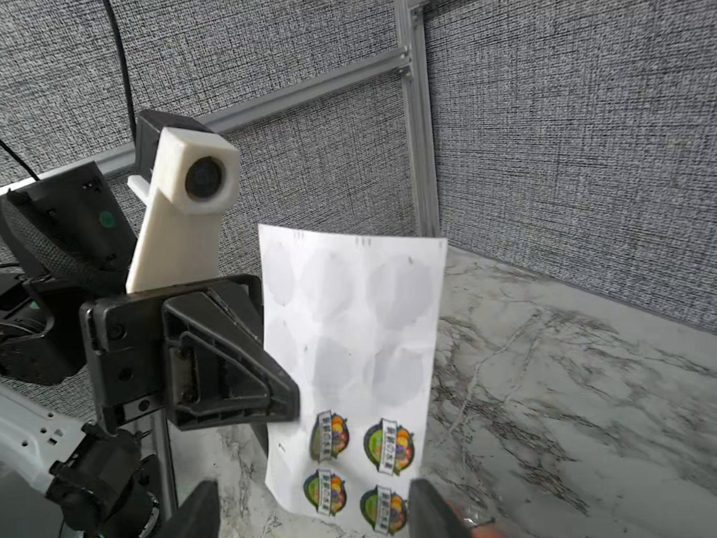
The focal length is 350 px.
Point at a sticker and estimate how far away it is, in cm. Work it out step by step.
Pixel: (387, 439)
Edges: (372, 462), (407, 430)
Span in pixels = √((407 - 372)² + (462 - 430)²) = 47 px
Real span ≈ 1.9 cm
Distance from the camera = focal length × real span / span in pixels = 350 × 1.9 / 47 = 14.1 cm
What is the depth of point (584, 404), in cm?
44.3
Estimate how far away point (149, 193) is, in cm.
16.4
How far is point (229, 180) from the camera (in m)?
0.169
